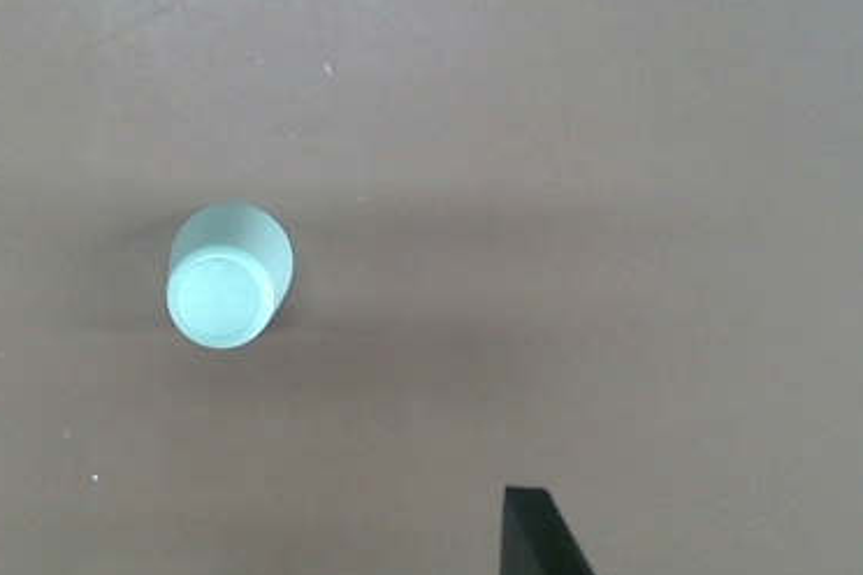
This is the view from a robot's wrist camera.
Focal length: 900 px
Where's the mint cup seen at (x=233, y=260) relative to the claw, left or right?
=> left
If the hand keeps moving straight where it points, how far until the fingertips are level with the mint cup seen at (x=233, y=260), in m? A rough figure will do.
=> 0.30
